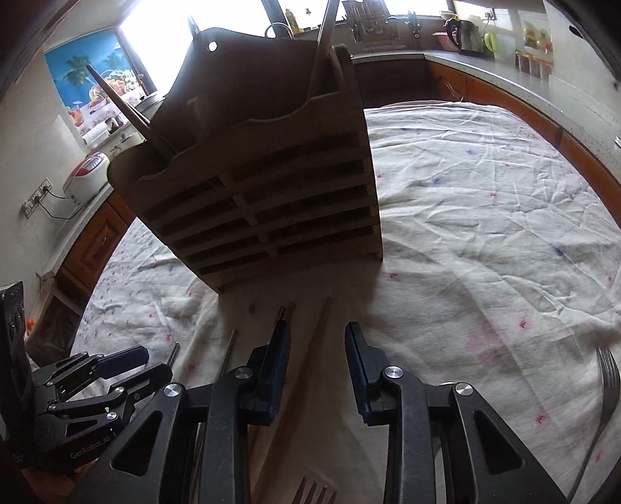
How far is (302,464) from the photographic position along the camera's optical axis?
0.321ft

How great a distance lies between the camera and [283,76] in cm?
11.3

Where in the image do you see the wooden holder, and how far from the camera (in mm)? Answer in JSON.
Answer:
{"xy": [264, 186], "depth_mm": 118}

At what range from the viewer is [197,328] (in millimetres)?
174

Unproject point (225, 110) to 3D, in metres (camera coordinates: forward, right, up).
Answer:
(0.123, -0.059, 0.101)

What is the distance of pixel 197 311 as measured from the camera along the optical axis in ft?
0.605

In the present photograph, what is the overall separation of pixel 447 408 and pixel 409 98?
1.296 m

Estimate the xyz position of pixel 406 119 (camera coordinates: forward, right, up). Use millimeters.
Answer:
(295, 138, 224)

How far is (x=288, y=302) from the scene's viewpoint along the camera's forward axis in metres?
0.165

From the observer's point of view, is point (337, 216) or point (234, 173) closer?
point (234, 173)

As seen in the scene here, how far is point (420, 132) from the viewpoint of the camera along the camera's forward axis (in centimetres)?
26.3

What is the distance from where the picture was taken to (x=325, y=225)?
0.142m

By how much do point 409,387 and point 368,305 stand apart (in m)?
0.079

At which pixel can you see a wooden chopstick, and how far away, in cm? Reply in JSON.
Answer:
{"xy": [320, 322], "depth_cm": 15.0}

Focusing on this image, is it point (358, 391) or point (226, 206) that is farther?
point (226, 206)

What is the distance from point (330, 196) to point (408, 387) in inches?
3.96

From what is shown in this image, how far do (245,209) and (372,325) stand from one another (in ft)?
0.330

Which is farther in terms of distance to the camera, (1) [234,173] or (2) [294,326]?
(2) [294,326]

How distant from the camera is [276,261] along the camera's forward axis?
0.165 m
